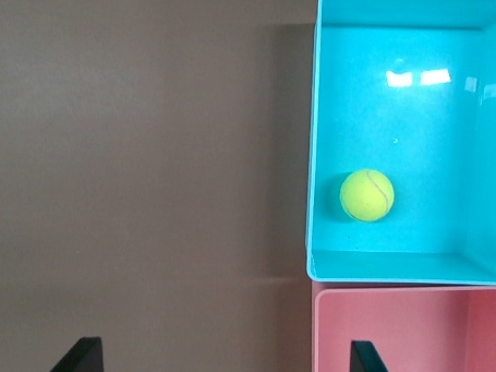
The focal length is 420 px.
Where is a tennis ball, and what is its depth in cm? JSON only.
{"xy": [367, 195], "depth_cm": 50.4}
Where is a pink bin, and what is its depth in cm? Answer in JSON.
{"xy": [447, 342], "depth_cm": 59.2}
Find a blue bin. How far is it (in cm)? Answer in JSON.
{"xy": [425, 74], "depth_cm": 54.9}
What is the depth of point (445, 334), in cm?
59.1
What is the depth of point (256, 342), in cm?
59.4
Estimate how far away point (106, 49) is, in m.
0.55
